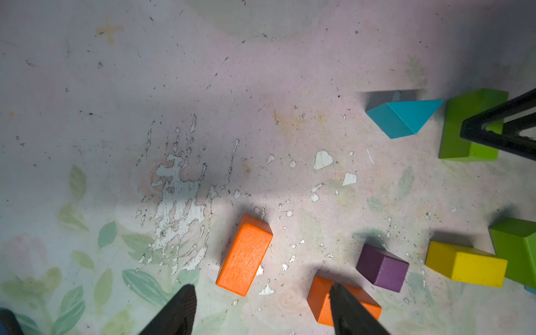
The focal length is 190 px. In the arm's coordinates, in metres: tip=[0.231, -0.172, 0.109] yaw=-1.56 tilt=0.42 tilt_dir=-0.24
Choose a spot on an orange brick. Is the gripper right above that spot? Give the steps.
Orange brick: at (245, 255)
Spot straight below the gripper: (255, 232)
Gap right in the picture ≈ -0.008 m
Gap up in the picture ≈ -0.019 m
Picture right, in the arm's axes = (cos(yaw), sin(yaw)) = (cos(-1.56), sin(-1.56)) = (0.011, -1.000)
Picture up, in the arm's axes = (-sin(yaw), cos(yaw)) = (1.000, 0.011)
Move = gap right · picture right + gap up · picture up = -0.008 · (0.011, -1.000) + (-0.019) · (1.000, 0.011) = (-0.019, 0.008) m
New position = tip + move = (0.231, -0.172) + (-0.019, 0.008) = (0.212, -0.164) m
Distance to move = √((-0.019)² + 0.008²) = 0.021 m
Lined up (within 0.02 m)? 0.021 ≥ 0.02, so no
